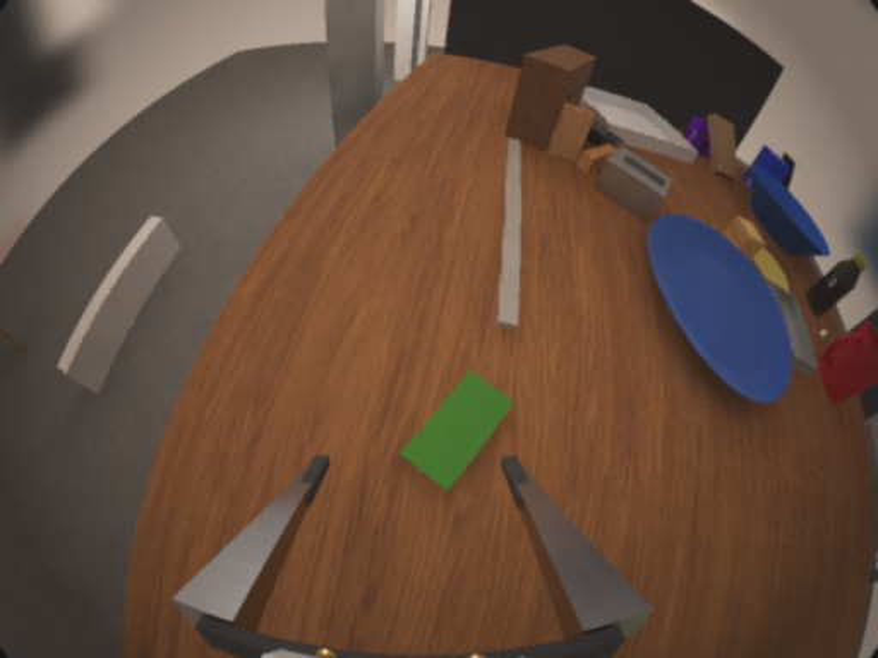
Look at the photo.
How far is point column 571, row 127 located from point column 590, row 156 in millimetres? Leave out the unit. 42
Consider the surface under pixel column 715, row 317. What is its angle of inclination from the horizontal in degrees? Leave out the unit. 0
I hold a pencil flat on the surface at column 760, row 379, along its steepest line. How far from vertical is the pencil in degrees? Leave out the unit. 66
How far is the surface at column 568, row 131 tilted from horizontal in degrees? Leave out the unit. 90
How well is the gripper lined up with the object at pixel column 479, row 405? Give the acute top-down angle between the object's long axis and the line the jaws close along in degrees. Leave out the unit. 50
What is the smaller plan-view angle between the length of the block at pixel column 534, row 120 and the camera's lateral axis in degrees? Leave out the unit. 59
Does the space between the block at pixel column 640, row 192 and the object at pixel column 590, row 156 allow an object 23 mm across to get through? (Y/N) N.
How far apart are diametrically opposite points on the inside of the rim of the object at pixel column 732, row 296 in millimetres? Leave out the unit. 233
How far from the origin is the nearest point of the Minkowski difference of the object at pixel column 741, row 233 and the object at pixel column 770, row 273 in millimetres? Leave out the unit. 18
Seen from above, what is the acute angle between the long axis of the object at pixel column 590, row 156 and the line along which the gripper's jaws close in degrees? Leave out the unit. 37
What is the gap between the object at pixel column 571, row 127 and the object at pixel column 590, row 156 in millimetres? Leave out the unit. 8
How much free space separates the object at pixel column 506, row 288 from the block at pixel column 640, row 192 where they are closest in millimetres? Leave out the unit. 93
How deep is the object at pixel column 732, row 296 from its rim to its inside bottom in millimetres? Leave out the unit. 19
